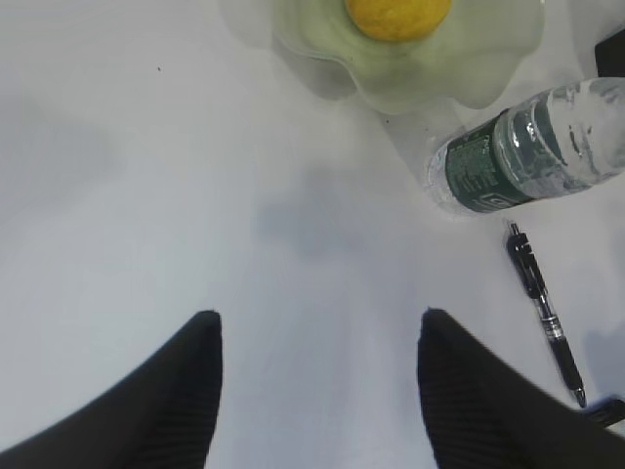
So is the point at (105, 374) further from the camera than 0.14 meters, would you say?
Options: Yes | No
Yes
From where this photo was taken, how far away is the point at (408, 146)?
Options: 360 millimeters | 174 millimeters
360 millimeters
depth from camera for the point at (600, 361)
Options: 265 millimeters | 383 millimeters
383 millimeters
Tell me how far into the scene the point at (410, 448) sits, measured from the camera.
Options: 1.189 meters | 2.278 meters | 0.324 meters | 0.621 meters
0.324 meters
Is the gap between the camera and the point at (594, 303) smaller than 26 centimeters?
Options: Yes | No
No
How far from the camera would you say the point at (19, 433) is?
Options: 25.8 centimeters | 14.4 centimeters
25.8 centimeters
